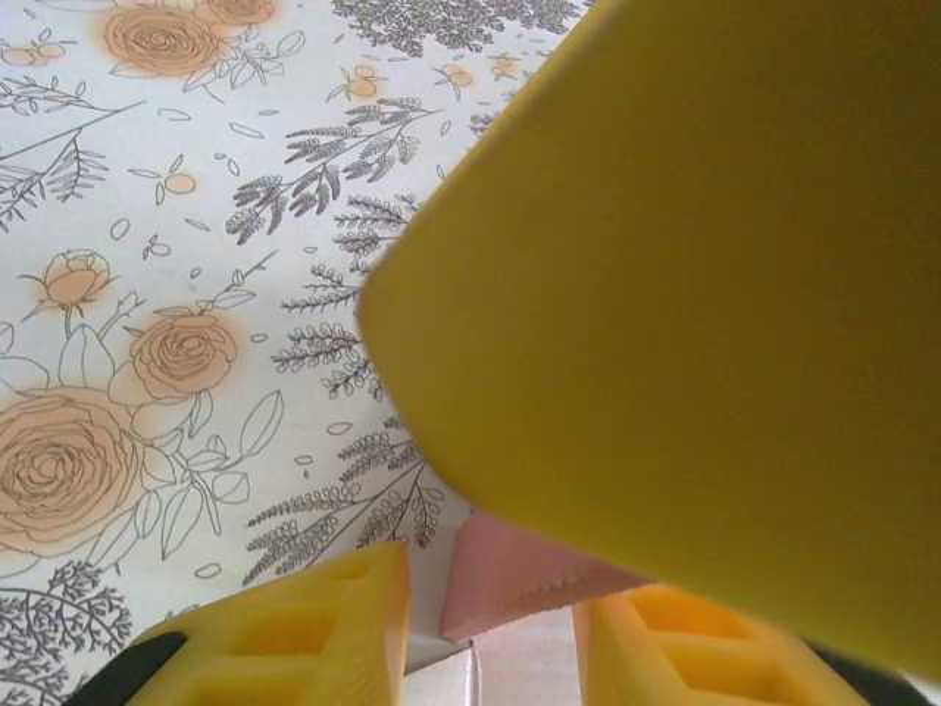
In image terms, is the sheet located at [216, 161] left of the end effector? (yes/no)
Yes.
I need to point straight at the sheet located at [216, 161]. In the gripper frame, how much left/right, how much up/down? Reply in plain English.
To line the gripper up with the sheet located at [216, 161] in its own frame, it should move 9 centimetres to the left and 5 centimetres up.
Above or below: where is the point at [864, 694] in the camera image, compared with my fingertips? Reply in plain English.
The point at [864, 694] appears below the fingertips in the camera image.
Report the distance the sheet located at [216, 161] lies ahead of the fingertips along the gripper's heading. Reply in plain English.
Moving straight along its axis, the tool tip reaches the level of the sheet located at [216, 161] after 14 centimetres.
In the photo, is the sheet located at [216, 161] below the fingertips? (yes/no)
No.
